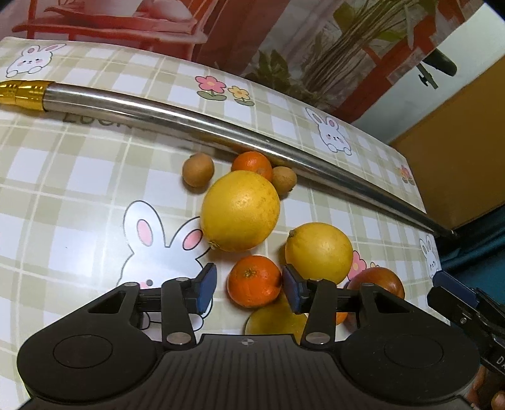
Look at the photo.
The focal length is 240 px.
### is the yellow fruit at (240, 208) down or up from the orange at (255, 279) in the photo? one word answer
up

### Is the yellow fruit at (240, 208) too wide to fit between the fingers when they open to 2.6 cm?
yep

